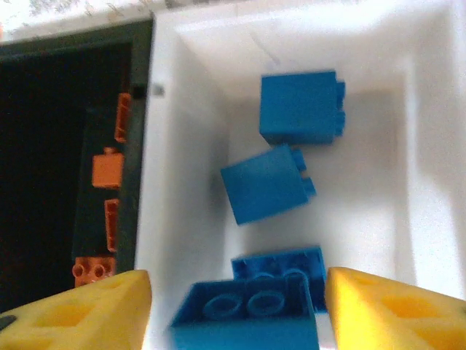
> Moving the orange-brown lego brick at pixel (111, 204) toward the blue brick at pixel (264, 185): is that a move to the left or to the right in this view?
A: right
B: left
A
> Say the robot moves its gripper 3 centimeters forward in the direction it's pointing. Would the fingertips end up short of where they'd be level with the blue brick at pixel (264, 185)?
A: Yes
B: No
A
